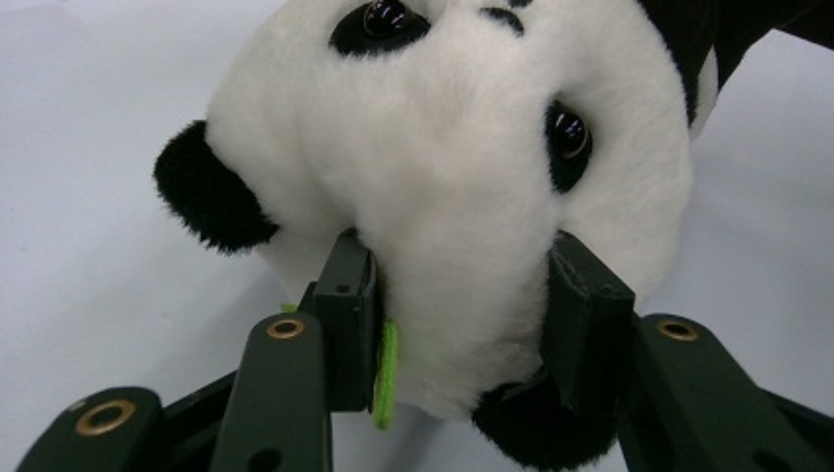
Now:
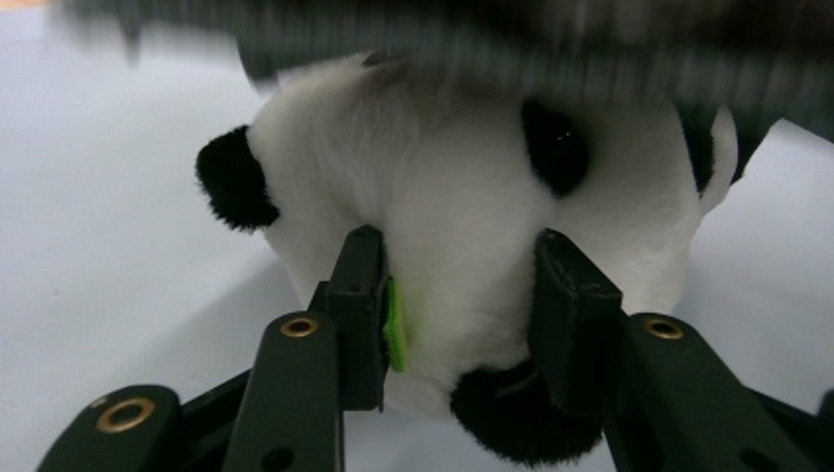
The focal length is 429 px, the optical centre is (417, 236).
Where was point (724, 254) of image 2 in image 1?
[715, 167]
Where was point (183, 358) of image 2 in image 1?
[158, 306]
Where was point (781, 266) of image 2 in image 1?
[777, 173]
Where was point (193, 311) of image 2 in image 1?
[165, 262]
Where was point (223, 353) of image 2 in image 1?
[197, 297]
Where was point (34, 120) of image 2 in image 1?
out of view
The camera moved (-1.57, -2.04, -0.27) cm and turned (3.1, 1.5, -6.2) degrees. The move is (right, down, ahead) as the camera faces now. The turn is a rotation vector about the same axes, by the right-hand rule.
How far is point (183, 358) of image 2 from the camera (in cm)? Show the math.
Match in image 1: (158, 306)
Lens distortion: small
Corrected for the turn = (158, 306) rotated by (-3.1, -1.5, 6.2) degrees = (133, 302)
Parallax in y = 302 − 358 = -56 px
Pixels from centre = 302 − 236 = 66 px
Depth = (focal length × move down − pixels from centre × move ahead) / parallax = (429 × (-2.04) − 66 × (-0.27)) / (-56) = (-875.16 − (-17.82)) / (-56) = -857.34 / (-56) = 15.3 cm
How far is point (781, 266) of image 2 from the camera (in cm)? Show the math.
Match in image 1: (777, 173)
Lens distortion: small
Corrected for the turn = (777, 173) rotated by (-3.1, -1.5, 6.2) degrees = (760, 235)
Parallax in y = 235 − 266 = -31 px
Pixels from centre = 235 − 236 = -1 px
Depth = (focal length × move down − pixels from centre × move ahead) / parallax = (429 × (-2.04) − (-1) × (-0.27)) / (-31) = (-875.16 − 0.27) / (-31) = -875.43 / (-31) = 28.2 cm
